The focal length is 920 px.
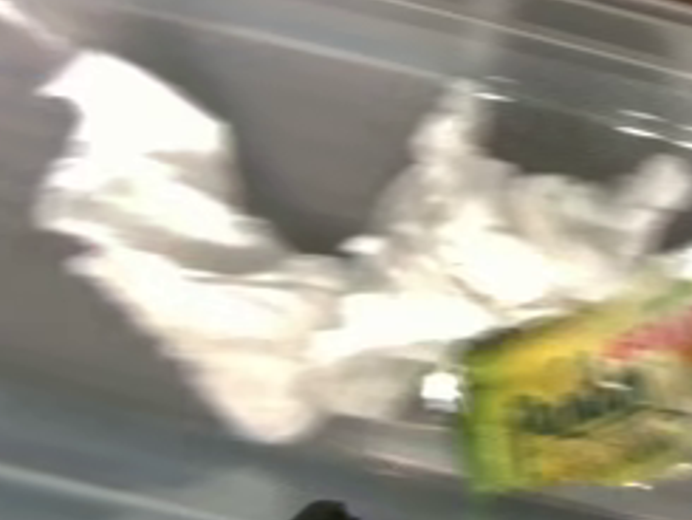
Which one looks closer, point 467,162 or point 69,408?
point 467,162

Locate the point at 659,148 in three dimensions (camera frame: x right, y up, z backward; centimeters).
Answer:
(9.3, 3.3, -26.1)

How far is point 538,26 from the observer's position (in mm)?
270

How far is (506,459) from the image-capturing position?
253mm

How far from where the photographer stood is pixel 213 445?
28.5 cm

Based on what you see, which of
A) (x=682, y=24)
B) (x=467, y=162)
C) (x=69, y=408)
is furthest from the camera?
(x=69, y=408)

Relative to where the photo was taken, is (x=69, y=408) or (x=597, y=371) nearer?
(x=597, y=371)

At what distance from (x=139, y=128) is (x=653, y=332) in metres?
0.155

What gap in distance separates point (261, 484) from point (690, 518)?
12.6cm

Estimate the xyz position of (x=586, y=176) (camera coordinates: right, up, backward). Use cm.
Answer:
(7.1, 2.5, -26.5)

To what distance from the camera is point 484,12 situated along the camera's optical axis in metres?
0.274

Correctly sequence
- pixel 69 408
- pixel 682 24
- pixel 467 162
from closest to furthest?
1. pixel 467 162
2. pixel 682 24
3. pixel 69 408

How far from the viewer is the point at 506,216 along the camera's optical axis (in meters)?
0.231

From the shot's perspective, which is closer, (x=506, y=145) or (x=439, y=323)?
(x=439, y=323)

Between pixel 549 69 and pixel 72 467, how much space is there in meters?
0.176

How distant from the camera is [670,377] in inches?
9.90

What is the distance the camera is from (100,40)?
0.295m

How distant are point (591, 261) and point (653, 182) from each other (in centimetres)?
3.3

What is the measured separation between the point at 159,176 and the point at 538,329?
0.111 meters

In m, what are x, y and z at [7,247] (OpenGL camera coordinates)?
(-0.097, 0.004, -0.299)

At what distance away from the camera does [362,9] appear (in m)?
0.280

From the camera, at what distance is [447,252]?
0.236 m

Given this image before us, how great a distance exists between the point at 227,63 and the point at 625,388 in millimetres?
153
